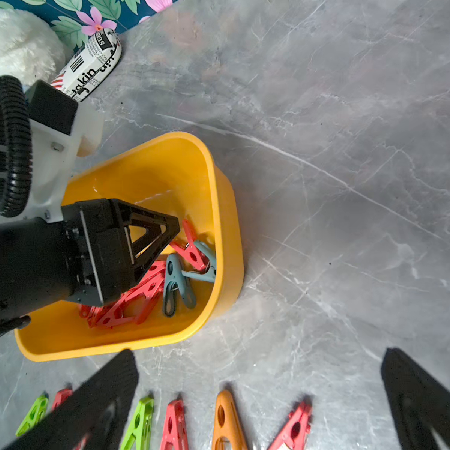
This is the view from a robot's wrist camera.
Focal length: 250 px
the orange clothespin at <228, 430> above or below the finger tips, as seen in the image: below
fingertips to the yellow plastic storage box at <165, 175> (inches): 8.5
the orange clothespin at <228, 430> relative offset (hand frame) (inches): left by 0.8; down by 5.7; forward by 1.9
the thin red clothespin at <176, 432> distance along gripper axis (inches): 2.3
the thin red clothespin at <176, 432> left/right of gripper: left
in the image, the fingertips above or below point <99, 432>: above
